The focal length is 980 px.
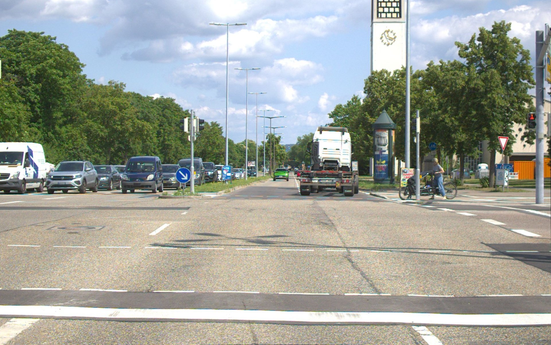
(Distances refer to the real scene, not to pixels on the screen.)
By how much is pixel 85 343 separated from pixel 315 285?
13.4 feet

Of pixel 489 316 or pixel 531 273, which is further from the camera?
pixel 531 273

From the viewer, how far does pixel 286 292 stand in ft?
35.0

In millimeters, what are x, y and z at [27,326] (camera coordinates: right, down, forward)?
(-2101, 1296, 8340)

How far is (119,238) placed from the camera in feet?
54.2

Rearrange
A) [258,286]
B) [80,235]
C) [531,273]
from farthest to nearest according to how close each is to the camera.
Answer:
1. [80,235]
2. [531,273]
3. [258,286]

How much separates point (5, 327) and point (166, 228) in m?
10.2

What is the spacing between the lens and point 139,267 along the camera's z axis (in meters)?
12.6

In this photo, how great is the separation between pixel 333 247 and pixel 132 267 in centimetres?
426

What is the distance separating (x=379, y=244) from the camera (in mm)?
16323

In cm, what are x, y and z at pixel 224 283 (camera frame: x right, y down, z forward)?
(-59, 126, 1128)

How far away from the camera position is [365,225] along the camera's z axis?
787 inches

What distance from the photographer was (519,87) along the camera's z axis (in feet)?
191

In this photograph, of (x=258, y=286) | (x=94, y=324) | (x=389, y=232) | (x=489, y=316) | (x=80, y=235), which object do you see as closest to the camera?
(x=94, y=324)

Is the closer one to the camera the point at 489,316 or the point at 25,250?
the point at 489,316

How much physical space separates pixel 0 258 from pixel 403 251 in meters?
6.03

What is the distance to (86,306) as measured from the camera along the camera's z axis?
941 cm

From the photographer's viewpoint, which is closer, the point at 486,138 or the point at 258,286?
the point at 258,286

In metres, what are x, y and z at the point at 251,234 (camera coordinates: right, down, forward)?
(-0.44, 1.11, 17.65)

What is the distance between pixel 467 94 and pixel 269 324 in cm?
5256

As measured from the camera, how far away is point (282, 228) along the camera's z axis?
19.1m

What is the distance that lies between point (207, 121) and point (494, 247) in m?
25.2

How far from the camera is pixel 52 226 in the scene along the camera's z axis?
744 inches
